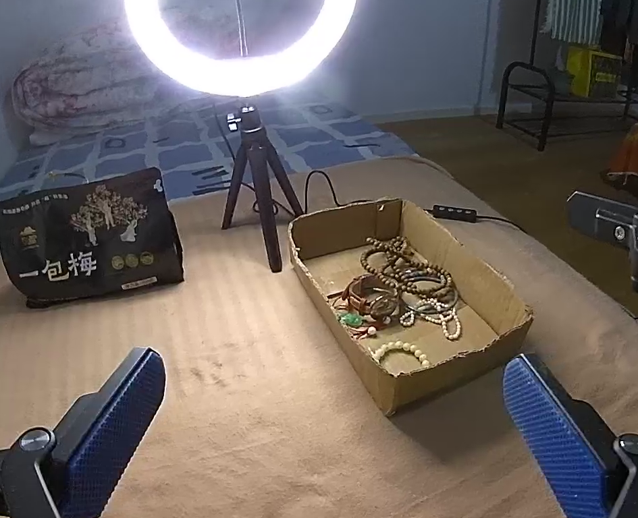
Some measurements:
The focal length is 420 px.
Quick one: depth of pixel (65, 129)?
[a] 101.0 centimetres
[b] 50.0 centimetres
[a] 101.0 centimetres
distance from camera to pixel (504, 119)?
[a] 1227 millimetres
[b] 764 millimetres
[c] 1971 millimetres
[c] 1971 millimetres
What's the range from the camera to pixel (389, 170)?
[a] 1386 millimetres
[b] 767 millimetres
[b] 767 millimetres
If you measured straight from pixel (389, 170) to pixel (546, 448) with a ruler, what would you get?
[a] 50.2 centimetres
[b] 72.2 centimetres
[b] 72.2 centimetres
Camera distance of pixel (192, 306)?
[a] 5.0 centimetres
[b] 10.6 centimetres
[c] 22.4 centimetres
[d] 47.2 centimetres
[d] 47.2 centimetres
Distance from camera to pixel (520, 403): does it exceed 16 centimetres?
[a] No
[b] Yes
[a] No
